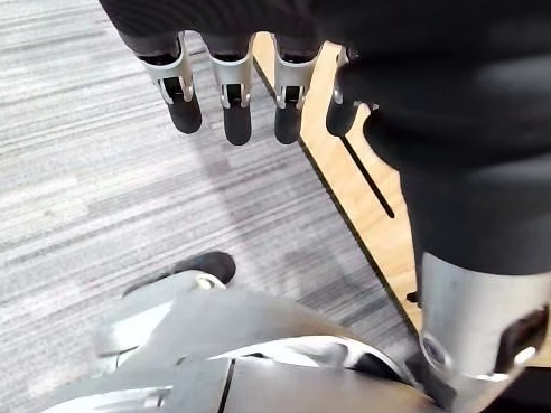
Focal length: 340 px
How far is point [252, 233] from where the picture was taken? (Unit: centimetres) A rough figure will do.
Answer: Measured from the camera, point [252, 233] is 64 cm away.
I want to know how far point [128, 224] is from the camera. (Unit: centimetres) A rough figure will do.
Answer: In camera coordinates, point [128, 224] has a depth of 60 cm.
In this picture, how far from the camera is point [324, 194]? (Unit: centimetres) A rough figure will do.
Answer: The camera is separated from point [324, 194] by 71 cm.
Report the depth value at point [43, 387]. (Unit: centimetres) A rough figure will do.
Answer: In camera coordinates, point [43, 387] has a depth of 49 cm.
If I'm looking through this camera, how far away is point [314, 293]? (Unit: centimetres) A rough figure will do.
Answer: The depth of point [314, 293] is 61 cm.
Please tell me the depth of point [249, 289] as seen from the camera. (Unit: centimetres) A rough figure will do.
Answer: From the lens, point [249, 289] is about 60 cm away.
I'd like to know the distance between point [128, 224] and point [43, 387]. (Unit: centimetres) A rough figure will do.
Answer: The segment joining point [128, 224] and point [43, 387] has a length of 27 cm.
